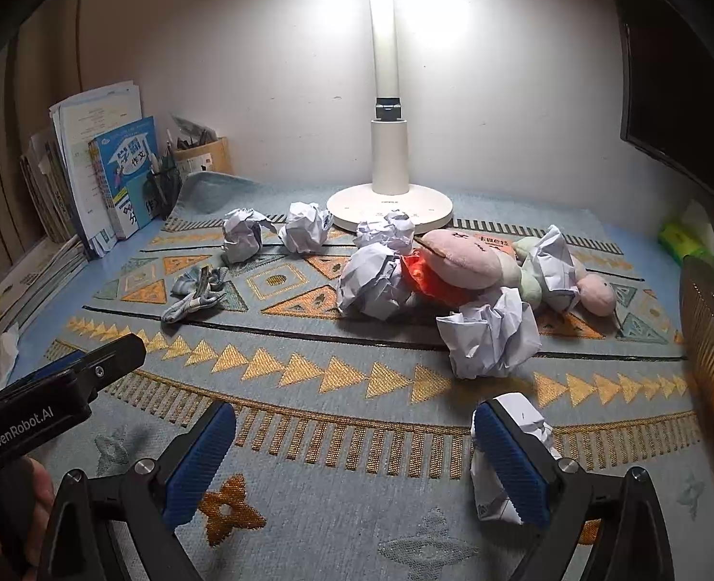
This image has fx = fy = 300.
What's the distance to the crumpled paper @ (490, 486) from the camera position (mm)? 93 millimetres.
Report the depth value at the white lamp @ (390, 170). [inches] 13.8 inches.
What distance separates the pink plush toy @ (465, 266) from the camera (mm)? 145 millimetres.
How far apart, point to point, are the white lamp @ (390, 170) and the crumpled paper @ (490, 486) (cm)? 34.6 centimetres.
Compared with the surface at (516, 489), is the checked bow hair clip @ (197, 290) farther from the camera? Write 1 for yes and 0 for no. 1
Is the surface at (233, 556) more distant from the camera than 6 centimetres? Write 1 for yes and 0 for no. 1
